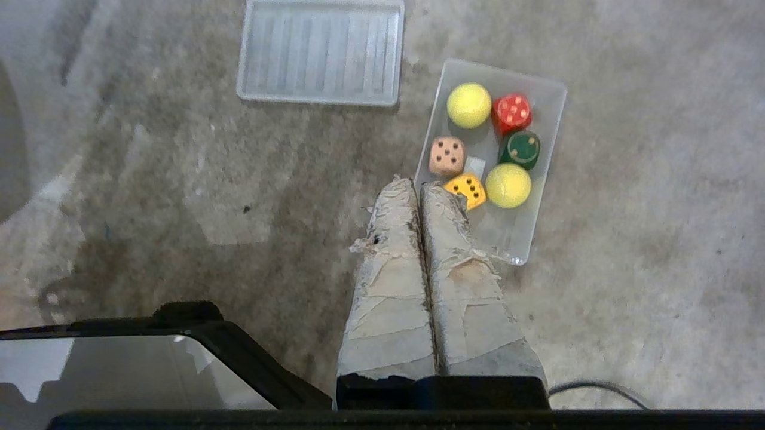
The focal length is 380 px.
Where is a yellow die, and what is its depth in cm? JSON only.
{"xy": [467, 190], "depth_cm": 56.2}
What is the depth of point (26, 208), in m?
0.680
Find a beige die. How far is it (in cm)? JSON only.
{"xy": [446, 155], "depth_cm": 57.2}
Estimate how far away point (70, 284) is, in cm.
66.1
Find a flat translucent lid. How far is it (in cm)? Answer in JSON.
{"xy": [321, 51], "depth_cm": 65.6}
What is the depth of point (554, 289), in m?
0.600
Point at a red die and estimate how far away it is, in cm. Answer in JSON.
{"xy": [511, 111], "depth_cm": 56.8}
